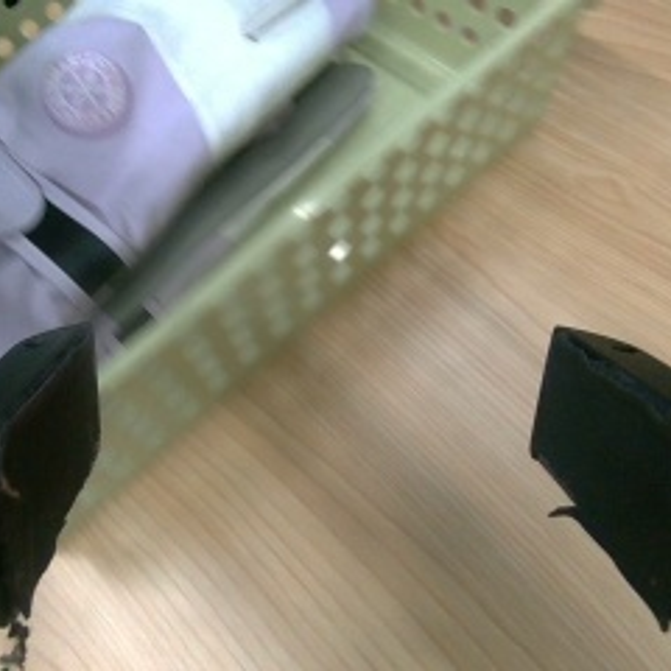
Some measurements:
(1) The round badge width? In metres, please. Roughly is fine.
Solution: ~0.03 m
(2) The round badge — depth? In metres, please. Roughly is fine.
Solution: ~0.21 m
